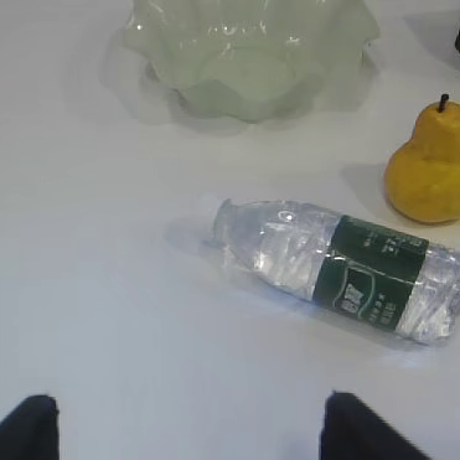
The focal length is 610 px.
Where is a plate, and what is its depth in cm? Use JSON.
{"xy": [252, 57], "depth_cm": 59.6}
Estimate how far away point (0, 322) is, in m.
0.413
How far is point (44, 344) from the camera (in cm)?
40.2
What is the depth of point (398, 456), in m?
0.093
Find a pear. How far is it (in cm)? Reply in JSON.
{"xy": [440, 171], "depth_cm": 41.9}
